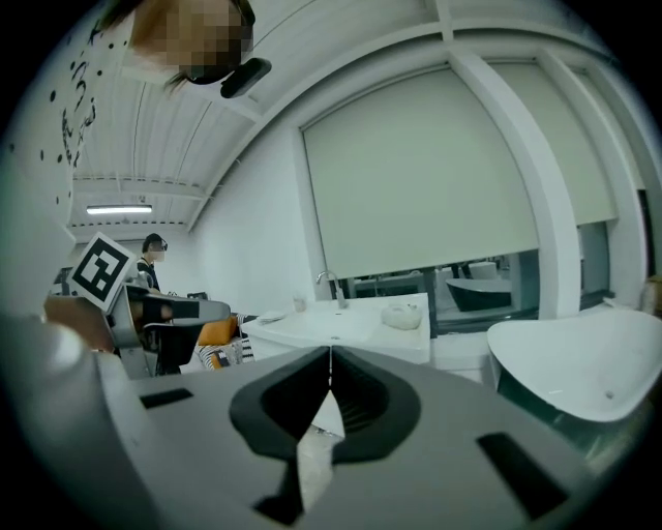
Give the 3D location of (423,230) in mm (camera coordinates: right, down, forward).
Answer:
(574, -222, 900)

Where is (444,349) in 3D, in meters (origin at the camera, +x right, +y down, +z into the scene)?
(0.700, 0.530, 0.793)

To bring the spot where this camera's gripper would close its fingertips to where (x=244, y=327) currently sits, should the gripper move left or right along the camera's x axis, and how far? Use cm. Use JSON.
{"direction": "left", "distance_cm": 53.2}

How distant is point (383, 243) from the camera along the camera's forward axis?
104.6cm

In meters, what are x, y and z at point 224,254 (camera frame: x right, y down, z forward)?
(-1.568, -0.162, 1.998)

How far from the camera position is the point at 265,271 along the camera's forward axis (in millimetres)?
1481

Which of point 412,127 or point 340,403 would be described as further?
point 412,127

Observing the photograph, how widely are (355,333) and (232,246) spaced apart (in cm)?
188.1

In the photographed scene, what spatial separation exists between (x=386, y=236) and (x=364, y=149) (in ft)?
2.329

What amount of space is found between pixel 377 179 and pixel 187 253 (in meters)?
4.365

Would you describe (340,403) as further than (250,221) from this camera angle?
No

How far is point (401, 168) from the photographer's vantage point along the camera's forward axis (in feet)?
3.018

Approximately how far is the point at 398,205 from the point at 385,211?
100 mm

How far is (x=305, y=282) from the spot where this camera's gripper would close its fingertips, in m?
1.127

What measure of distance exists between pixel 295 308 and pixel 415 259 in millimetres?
911

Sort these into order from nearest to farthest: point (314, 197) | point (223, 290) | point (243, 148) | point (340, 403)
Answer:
point (340, 403) < point (314, 197) < point (243, 148) < point (223, 290)

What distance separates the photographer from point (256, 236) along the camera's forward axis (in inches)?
60.00

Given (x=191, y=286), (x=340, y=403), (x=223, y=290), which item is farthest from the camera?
(x=191, y=286)

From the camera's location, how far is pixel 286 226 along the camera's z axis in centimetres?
127.5

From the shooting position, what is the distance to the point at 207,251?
8.111 ft

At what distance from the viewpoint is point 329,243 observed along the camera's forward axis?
1274 mm

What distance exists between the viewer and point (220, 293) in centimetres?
222.4

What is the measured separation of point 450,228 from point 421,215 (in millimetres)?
197

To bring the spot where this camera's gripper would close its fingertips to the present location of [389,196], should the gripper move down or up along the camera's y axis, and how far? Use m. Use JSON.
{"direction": "up", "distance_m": 0.529}

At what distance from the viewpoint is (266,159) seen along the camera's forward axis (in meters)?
1.381

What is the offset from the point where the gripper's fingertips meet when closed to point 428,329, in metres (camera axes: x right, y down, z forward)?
(0.333, 0.167, 0.356)
